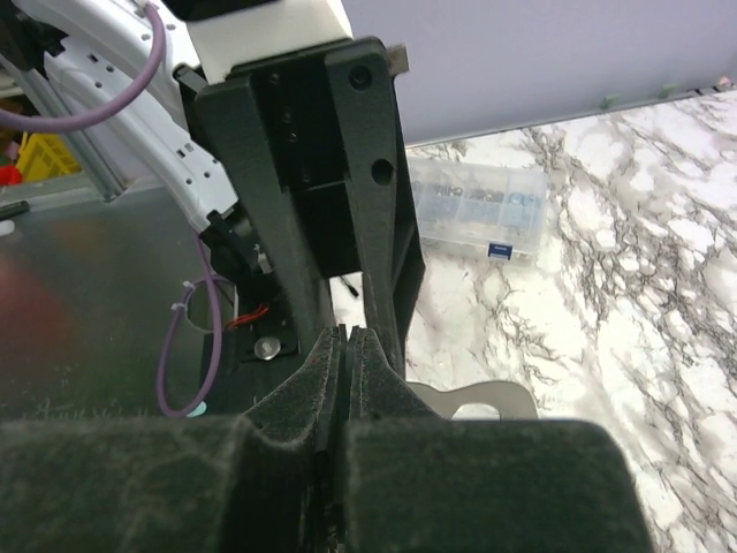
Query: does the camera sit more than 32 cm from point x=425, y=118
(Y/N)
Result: Y
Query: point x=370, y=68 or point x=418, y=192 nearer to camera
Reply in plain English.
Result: Point x=370, y=68 is closer.
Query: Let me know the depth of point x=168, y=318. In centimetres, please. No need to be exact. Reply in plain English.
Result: About 56 cm from the camera.
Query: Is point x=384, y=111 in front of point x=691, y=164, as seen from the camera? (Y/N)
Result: Y
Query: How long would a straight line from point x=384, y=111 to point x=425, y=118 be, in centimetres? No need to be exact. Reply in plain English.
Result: About 63 cm, straight-line.
